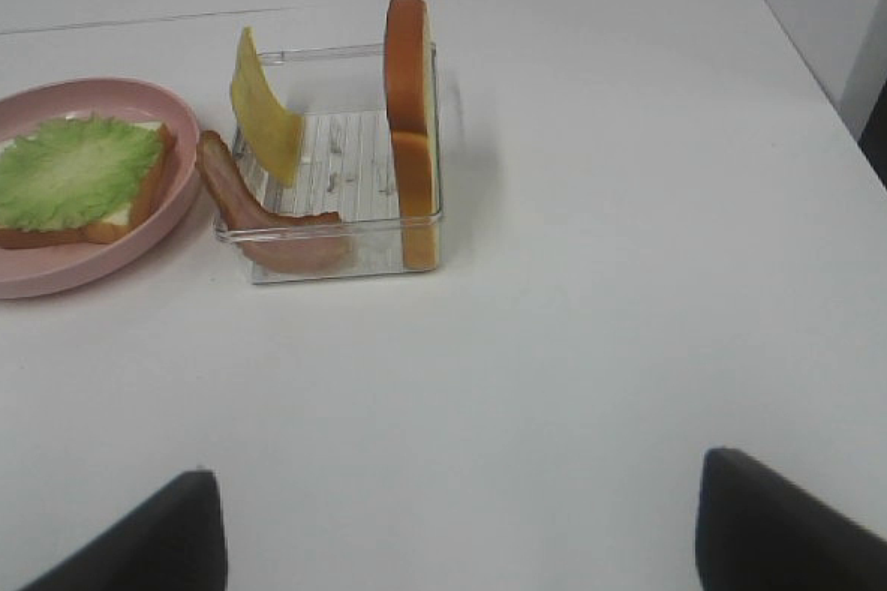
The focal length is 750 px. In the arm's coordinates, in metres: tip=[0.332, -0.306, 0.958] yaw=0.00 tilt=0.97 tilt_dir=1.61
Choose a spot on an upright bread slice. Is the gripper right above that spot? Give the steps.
Upright bread slice: at (408, 122)
Going straight down, the gripper lands: below the image
Error right in the image: about -0.022 m
Error up in the image: about 0.260 m
Image right, in the arm's axes = (cos(yaw), sin(yaw)) = (cos(0.00), sin(0.00)) = (1.000, 0.000)
Image up, in the arm's axes = (-sin(yaw), cos(yaw)) = (0.000, 1.000)
Move = error right * image right + error up * image up = -0.022 * (1.000, 0.000) + 0.260 * (0.000, 1.000) = (-0.022, 0.260) m
Goal = tip + move = (0.332, -0.306) + (-0.022, 0.260) = (0.310, -0.046) m
Length of the move = sqrt((-0.022)^2 + 0.260^2) = 0.261 m
Lined up (within 0.02 m)? 0.261 >= 0.02, so no
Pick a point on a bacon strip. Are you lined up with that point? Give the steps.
Bacon strip: at (261, 218)
Going straight down, the gripper lands: below the image
Error right in the image: about -0.110 m
Error up in the image: about 0.249 m
Image right, in the arm's axes = (cos(yaw), sin(yaw)) = (cos(0.00), sin(0.00)) = (1.000, 0.000)
Image up, in the arm's axes = (-sin(yaw), cos(yaw)) = (0.000, 1.000)
Move = error right * image right + error up * image up = -0.110 * (1.000, 0.000) + 0.249 * (0.000, 1.000) = (-0.110, 0.249) m
Goal = tip + move = (0.332, -0.306) + (-0.110, 0.249) = (0.222, -0.057) m
Length of the move = sqrt((-0.110)^2 + 0.249^2) = 0.272 m
Lined up (within 0.02 m)? 0.272 >= 0.02, so no
